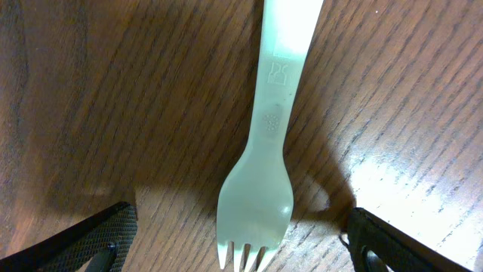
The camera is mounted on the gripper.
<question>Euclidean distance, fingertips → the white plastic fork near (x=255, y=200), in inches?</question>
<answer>About 0.5in straight-line.</answer>
